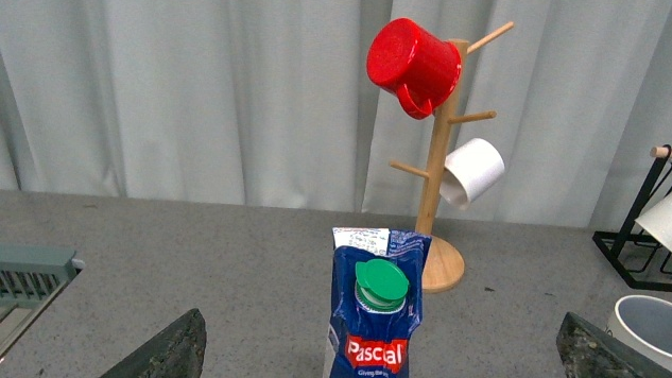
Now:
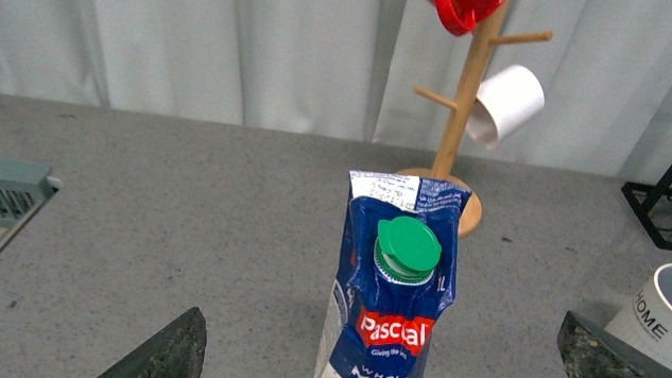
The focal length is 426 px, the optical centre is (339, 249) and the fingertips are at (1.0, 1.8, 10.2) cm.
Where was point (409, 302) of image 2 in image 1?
[386, 328]
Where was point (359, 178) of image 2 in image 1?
[340, 233]
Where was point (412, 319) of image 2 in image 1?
[390, 342]
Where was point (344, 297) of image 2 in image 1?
[336, 334]
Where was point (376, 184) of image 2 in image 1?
[353, 236]
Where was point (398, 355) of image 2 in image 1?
[382, 375]
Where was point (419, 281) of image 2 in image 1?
[393, 310]
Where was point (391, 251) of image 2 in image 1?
[366, 285]
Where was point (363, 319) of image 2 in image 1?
[349, 343]
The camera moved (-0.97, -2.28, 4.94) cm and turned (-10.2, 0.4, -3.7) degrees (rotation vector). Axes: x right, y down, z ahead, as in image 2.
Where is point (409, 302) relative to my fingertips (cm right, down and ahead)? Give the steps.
Match in image 1: (386, 328)
Lens distortion: small
Without the rotation = (386, 328) rotated by (10.2, -0.4, 3.7) degrees = (380, 254)
Parallax in y = 254 - 302 = -48 px
Pixels from centre = 254 - 249 = 5 px
Depth = (focal length * move down - pixels from centre * move ahead) / parallax = (426 * (-2.28) - 5 * 4.94) / (-48) = (-971.28 - 24.7) / (-48) = -995.98 / (-48) = 20.7 cm
Right of the camera = (x - centre x) * depth / focal length = (409 - 339) * 20.7 / 426 = 3.4 cm
Down from the camera = (y - centre y) * depth / focal length = (302 - 249) * 20.7 / 426 = 2.6 cm
From the fingertips = (right, down, depth) - fingertips = (3.4, 2.6, 20.7) - (1.0, 1.8, 10.2) = (2.4, 0.8, 10.5) cm
If I closed now, would that point be between the fingertips? no
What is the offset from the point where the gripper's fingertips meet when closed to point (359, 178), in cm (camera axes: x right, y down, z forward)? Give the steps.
Match in image 1: (340, 233)
Lens distortion: small
Without the rotation = (340, 233) rotated by (10.2, -0.4, 3.7) degrees = (341, 156)
Parallax in y = 156 - 178 = -22 px
Pixels from centre = 156 - 249 = -93 px
Depth = (focal length * move down - pixels from centre * move ahead) / parallax = (426 * (-2.28) - (-93) * 4.94) / (-22) = (-971.28 - (-459.42)) / (-22) = -511.86 / (-22) = 23.3 cm
Right of the camera = (x - centre x) * depth / focal length = (359 - 339) * 23.3 / 426 = 1.1 cm
Down from the camera = (y - centre y) * depth / focal length = (178 - 249) * 23.3 / 426 = -3.9 cm
From the fingertips = (right, down, depth) - fingertips = (1.1, -3.9, 23.3) - (1.0, 1.8, 10.2) = (0.1, -5.7, 13.1) cm
If I closed now, would that point be between the fingertips? no
